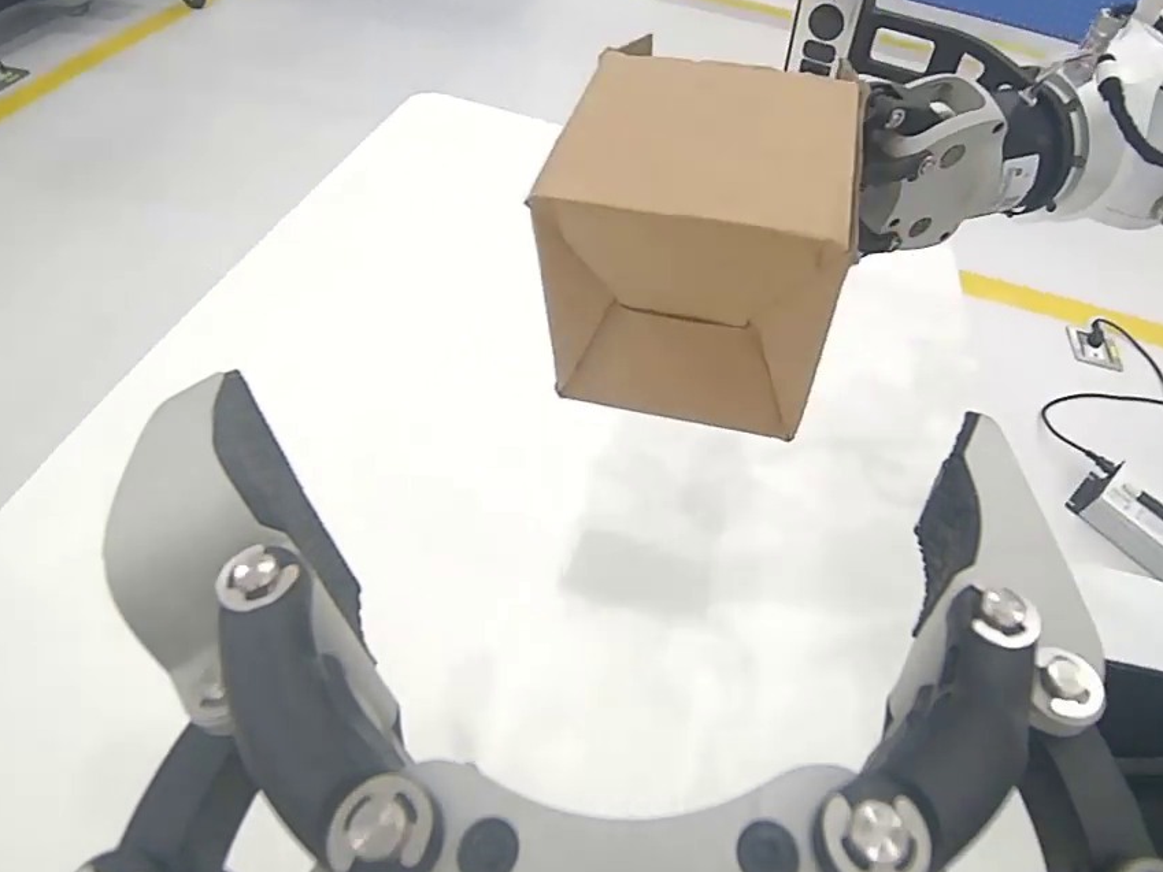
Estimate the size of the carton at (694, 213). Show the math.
True size ≈ 10.9 cm
Edge pixels: (657, 414), (722, 63)
Size in pixels = √((722 - 657)² + (414 - 63)²) = 357 px
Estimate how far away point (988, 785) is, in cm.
6.7
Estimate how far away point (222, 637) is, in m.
0.070
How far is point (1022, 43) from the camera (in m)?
2.691
